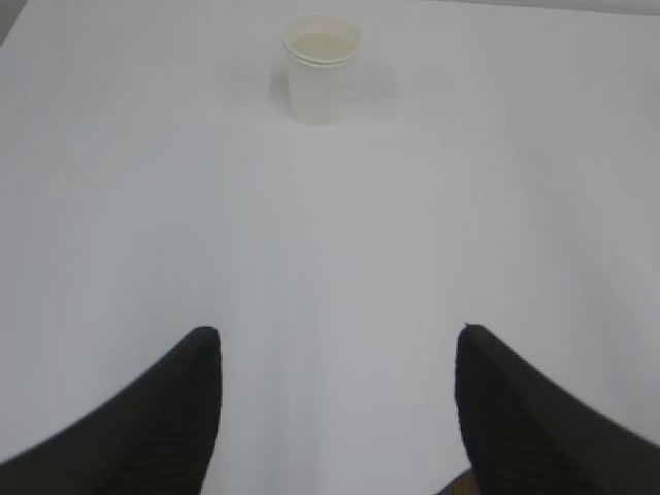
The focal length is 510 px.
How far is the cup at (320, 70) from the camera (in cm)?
48.6
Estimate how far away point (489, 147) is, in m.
0.521
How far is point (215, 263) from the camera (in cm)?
41.7
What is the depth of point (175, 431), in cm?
8.9
